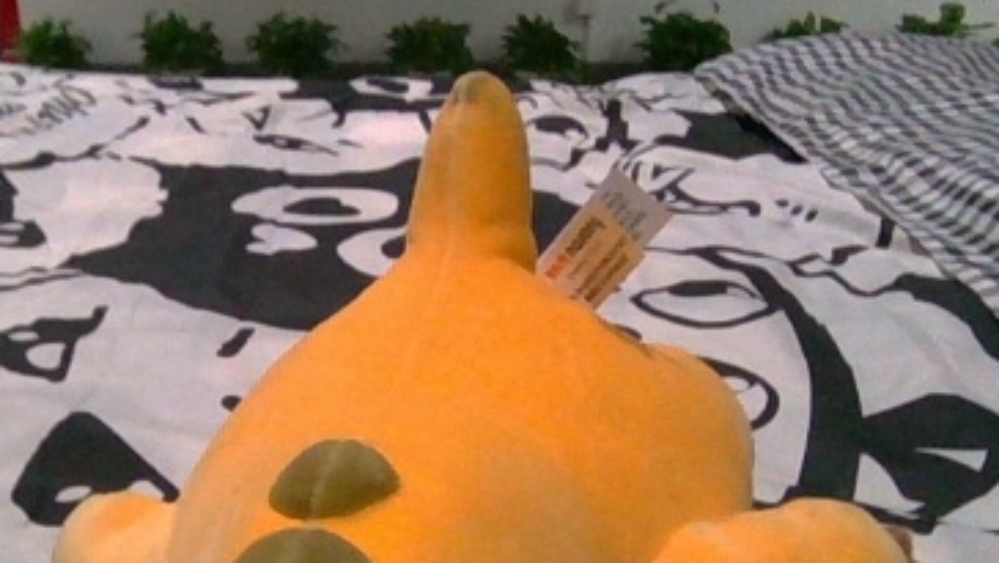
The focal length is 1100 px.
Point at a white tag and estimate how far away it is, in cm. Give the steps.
Pixel: (602, 240)
Edge pixels: (573, 216), (632, 265)
Size in pixels = sqrt((632 - 573)^2 + (265 - 216)^2) = 77 px
Actual size: about 2.0 cm
Depth = focal length * actual size / size in pixels = 1100 * 2.0 / 77 = 28.6 cm
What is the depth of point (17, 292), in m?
0.647
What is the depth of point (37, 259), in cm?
70.8
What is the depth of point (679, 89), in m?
1.282
